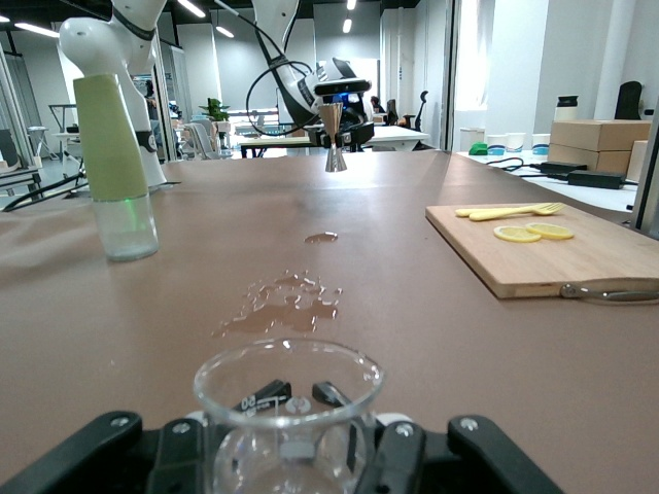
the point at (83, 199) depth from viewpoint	95 cm
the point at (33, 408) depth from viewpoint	27 cm
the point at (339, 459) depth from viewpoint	12 cm
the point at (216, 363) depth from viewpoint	26 cm
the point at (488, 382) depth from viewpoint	28 cm
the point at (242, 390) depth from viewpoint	24 cm
